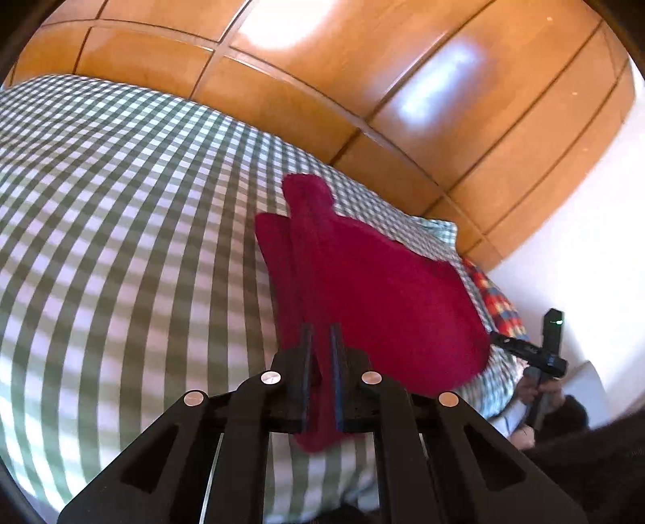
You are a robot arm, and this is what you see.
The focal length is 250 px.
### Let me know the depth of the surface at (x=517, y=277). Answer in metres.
1.060

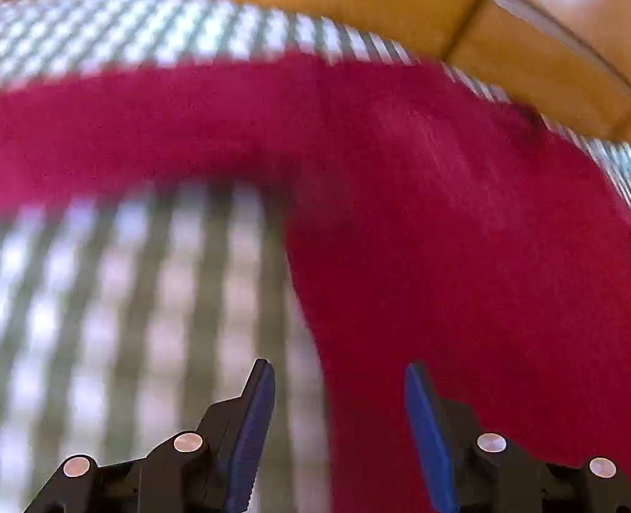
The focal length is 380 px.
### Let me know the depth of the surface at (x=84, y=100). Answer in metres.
0.209

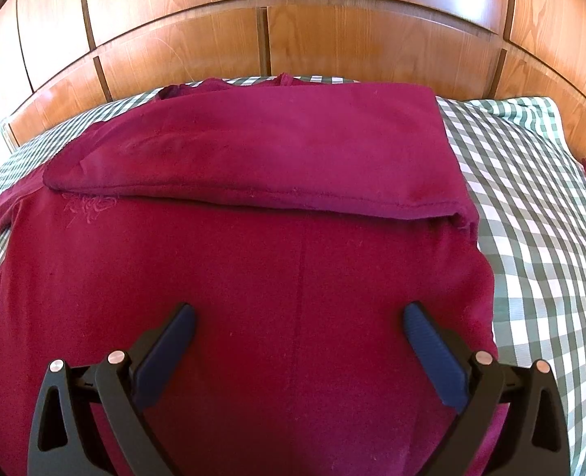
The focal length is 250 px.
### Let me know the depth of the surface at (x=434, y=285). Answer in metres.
0.106

